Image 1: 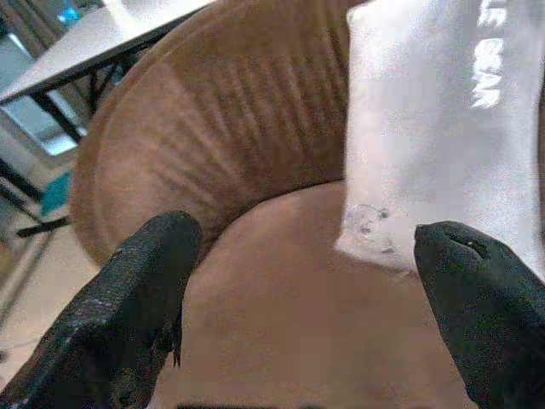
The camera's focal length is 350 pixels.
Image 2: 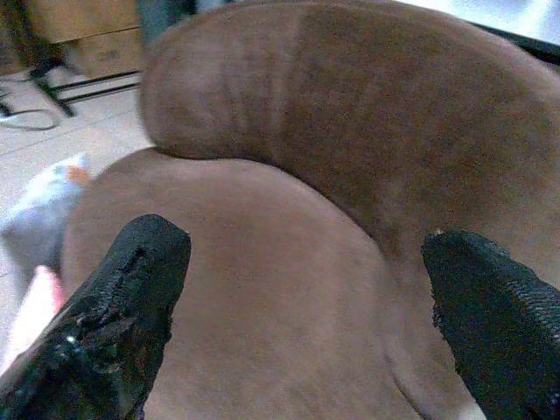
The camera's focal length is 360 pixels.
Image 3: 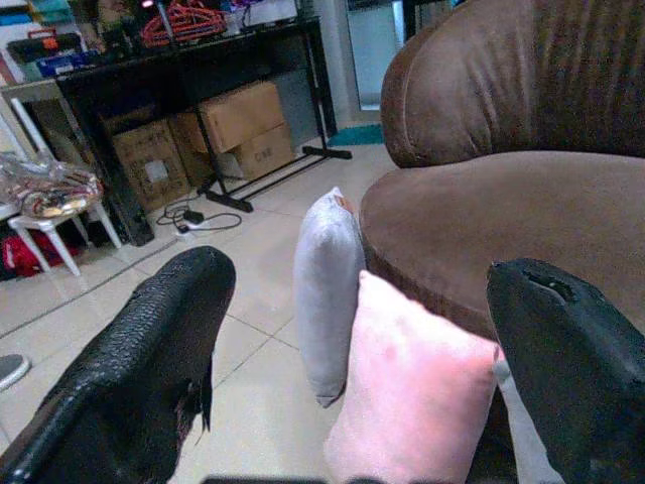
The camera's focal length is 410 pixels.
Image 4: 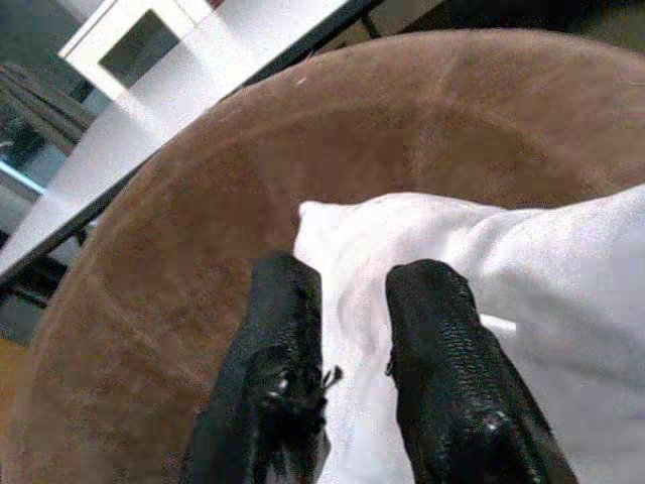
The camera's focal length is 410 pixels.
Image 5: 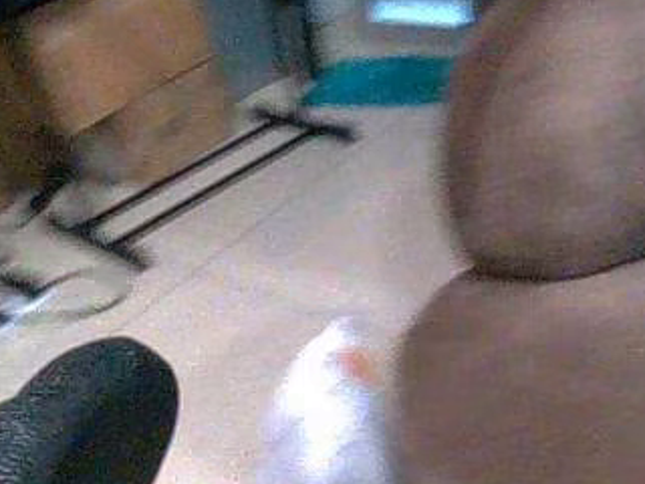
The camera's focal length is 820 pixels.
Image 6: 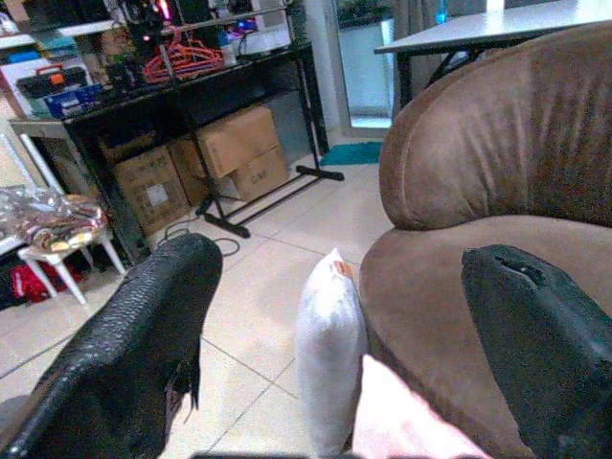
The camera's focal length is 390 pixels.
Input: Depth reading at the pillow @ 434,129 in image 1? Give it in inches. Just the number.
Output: 15.8
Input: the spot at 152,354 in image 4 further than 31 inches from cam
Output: no
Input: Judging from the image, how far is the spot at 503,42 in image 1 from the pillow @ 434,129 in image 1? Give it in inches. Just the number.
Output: 4.2
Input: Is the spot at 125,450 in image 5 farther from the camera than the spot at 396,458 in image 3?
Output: no
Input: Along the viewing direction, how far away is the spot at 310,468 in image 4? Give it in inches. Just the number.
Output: 2.5
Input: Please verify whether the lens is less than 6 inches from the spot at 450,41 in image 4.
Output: no
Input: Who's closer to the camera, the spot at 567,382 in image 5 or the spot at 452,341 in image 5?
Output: spot at 567,382 in image 5
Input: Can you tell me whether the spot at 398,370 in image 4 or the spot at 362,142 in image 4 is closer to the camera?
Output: spot at 398,370 in image 4
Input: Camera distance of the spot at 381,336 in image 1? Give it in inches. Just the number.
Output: 18.1
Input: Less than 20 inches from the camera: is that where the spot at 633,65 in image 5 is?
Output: no
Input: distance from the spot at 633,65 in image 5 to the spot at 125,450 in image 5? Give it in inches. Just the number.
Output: 31.3
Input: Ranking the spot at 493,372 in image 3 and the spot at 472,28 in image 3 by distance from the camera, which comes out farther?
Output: spot at 472,28 in image 3
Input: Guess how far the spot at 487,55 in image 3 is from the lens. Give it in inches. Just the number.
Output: 33.3
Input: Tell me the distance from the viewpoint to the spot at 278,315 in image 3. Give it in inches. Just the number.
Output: 46.0
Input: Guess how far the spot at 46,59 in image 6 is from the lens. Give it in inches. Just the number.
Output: 68.4
